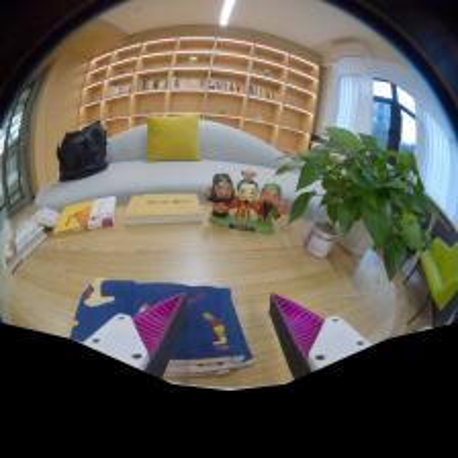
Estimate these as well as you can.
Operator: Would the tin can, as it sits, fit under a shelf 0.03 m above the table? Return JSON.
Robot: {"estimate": false}
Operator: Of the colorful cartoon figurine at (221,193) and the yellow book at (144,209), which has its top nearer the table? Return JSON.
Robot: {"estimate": "yellow book"}
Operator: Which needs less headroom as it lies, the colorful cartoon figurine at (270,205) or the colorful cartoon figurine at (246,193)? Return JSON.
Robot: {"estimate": "colorful cartoon figurine at (270,205)"}
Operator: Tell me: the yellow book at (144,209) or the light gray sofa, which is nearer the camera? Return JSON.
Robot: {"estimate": "yellow book"}
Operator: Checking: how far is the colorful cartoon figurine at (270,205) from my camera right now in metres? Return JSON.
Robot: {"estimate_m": 0.436}
